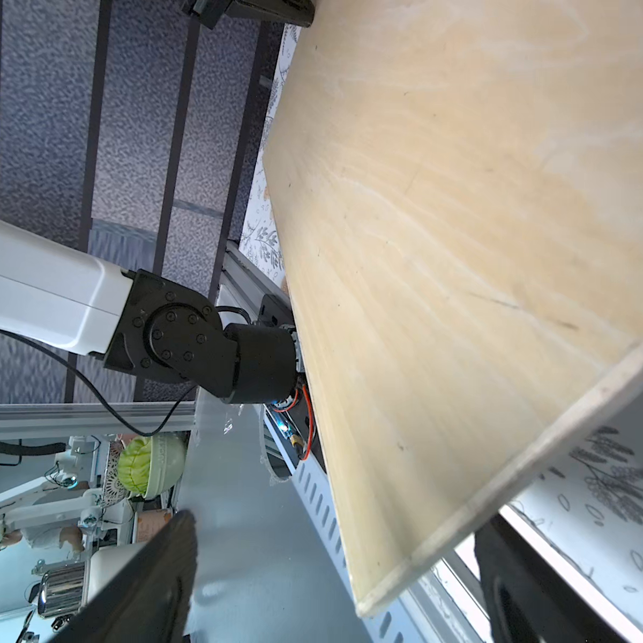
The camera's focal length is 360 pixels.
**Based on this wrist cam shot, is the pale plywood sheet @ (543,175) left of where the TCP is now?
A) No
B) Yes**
A

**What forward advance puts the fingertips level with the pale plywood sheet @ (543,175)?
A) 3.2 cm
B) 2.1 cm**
B

